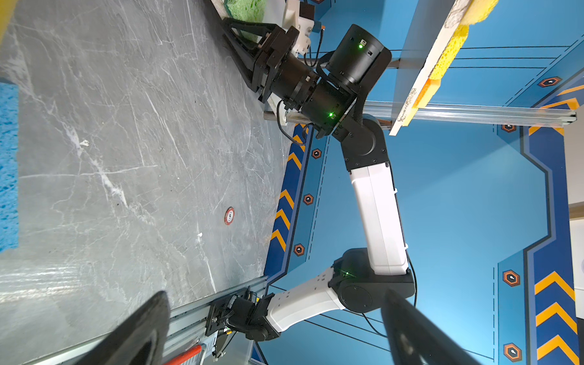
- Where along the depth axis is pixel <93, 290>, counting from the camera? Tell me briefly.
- The distance from the camera to pixel <93, 290> is 23.6 centimetres.
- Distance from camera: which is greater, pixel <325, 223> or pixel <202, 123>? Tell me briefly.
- Comparing pixel <325, 223> with pixel <202, 123>, the object at greater depth is pixel <325, 223>.
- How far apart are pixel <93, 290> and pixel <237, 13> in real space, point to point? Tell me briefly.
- Going straight from pixel <93, 290> to pixel <237, 13> covers 36.7 centimetres.
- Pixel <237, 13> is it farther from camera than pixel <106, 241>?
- yep
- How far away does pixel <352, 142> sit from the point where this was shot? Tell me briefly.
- From where the picture was taken, pixel <352, 142> is about 30.6 centimetres away.
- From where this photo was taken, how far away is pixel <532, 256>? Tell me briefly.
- The z-distance from the camera to pixel <532, 256> is 74.9 centimetres.
